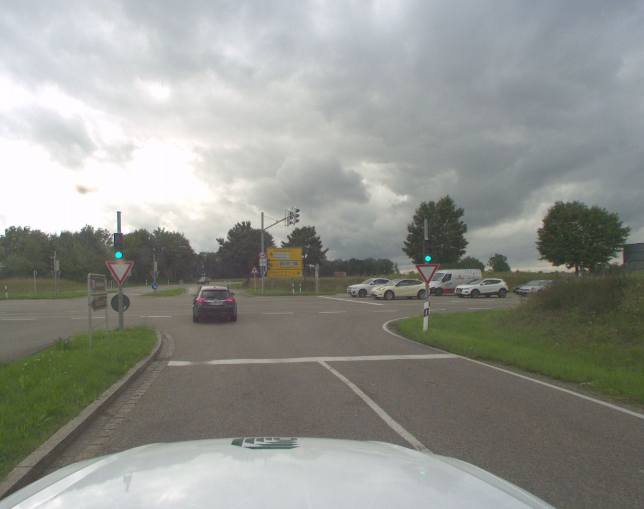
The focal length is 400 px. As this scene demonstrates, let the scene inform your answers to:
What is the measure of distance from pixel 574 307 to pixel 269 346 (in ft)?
29.3

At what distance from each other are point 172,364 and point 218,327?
6521 millimetres

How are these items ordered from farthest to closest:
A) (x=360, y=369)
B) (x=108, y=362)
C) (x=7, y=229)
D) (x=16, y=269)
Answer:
1. (x=7, y=229)
2. (x=16, y=269)
3. (x=360, y=369)
4. (x=108, y=362)

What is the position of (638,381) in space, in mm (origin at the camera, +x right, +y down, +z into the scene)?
(4411, 1816, 6443)

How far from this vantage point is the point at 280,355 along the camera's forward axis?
349 inches

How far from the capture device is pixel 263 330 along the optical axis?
13.4 m

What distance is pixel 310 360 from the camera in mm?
8229

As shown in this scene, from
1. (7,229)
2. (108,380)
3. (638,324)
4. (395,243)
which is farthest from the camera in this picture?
(7,229)

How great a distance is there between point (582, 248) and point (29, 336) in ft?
190

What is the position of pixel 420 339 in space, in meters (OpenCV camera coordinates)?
(2.59, 2.33, 11.56)

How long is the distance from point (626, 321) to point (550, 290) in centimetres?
382

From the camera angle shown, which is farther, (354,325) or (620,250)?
(620,250)

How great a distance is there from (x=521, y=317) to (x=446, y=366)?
7752 millimetres

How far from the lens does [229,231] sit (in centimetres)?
6837

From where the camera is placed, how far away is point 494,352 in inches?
353

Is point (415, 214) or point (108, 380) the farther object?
point (415, 214)

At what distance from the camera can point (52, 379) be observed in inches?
198

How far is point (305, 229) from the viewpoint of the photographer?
56404mm

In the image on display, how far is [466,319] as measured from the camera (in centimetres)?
1692

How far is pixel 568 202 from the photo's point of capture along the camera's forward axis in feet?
190

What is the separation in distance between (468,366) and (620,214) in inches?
2235

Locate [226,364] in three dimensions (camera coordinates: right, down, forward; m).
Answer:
(-1.93, 2.14, 7.65)

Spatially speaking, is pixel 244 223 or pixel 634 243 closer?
pixel 634 243
